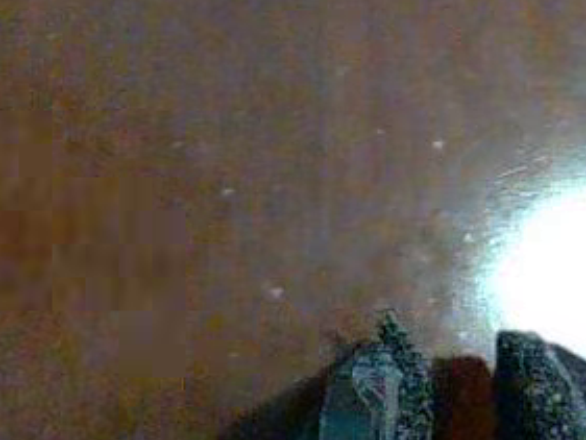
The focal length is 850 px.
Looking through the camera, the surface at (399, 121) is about 12.3 centimeters away.
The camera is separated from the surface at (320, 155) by 12.0 centimeters.
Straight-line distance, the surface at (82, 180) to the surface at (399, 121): 4.5 centimeters.
